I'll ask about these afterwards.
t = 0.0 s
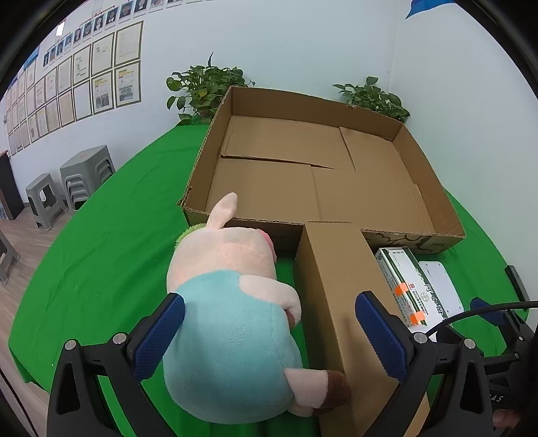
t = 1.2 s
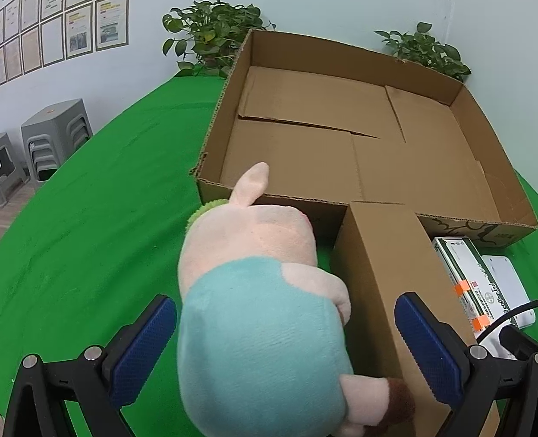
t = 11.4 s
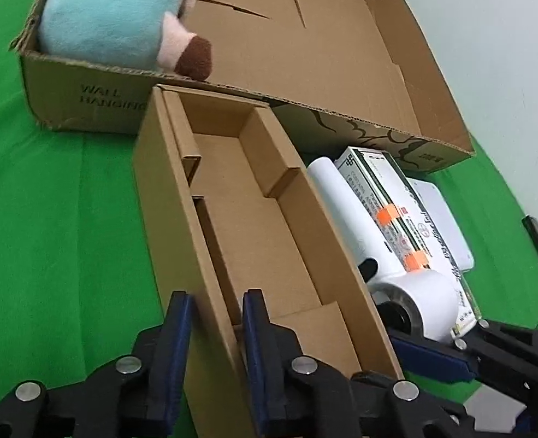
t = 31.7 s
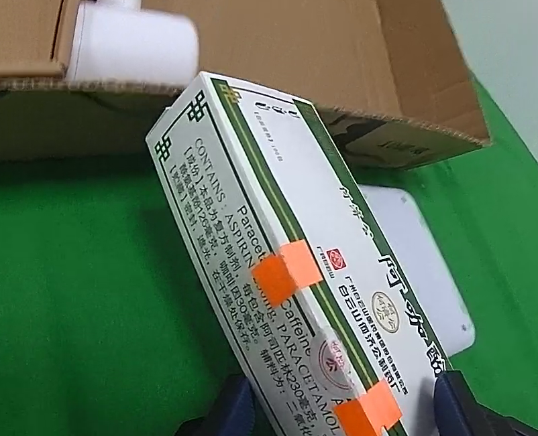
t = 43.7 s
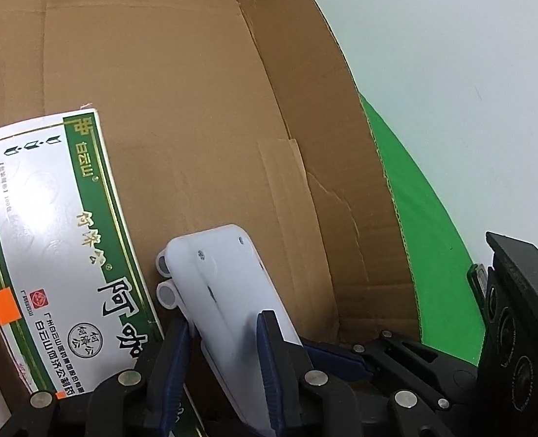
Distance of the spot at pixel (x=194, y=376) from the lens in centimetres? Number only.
13.9

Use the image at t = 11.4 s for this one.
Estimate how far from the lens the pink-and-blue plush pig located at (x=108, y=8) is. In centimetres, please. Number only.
15.3

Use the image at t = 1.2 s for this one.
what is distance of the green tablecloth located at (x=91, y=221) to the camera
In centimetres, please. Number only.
31.5

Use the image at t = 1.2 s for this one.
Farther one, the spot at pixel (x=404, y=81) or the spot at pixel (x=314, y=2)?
spot at pixel (x=314, y=2)

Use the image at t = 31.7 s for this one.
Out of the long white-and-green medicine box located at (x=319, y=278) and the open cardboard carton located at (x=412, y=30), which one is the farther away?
open cardboard carton

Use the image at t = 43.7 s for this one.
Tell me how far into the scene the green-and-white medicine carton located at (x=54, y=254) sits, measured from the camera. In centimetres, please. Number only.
8.7

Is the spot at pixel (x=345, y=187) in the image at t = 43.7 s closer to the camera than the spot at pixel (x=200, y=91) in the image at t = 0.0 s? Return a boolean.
true

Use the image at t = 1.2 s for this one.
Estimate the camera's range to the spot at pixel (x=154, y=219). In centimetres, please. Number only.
33.1

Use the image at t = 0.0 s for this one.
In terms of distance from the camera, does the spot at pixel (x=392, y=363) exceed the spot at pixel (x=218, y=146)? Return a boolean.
false

